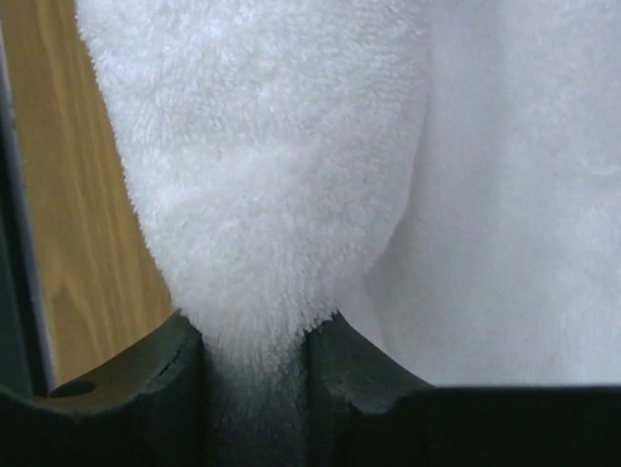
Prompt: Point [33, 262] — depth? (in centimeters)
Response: Approximately 24.0 cm.

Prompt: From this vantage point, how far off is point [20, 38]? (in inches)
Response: I'd estimate 8.4 in.

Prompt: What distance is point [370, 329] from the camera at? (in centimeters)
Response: I'd estimate 17.4 cm.

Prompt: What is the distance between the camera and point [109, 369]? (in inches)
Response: Depth: 3.2 in.

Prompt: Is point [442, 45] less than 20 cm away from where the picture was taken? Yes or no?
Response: Yes

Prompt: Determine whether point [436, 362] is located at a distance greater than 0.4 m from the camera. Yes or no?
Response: No

